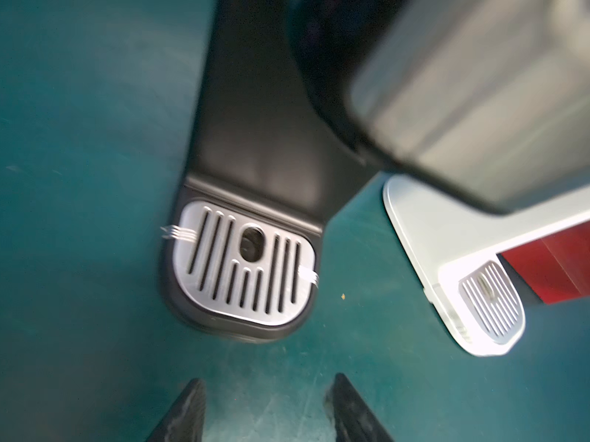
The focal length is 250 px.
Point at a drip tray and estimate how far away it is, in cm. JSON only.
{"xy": [243, 264], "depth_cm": 17.1}
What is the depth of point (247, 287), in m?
0.17
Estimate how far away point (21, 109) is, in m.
0.17
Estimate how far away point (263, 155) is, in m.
0.16
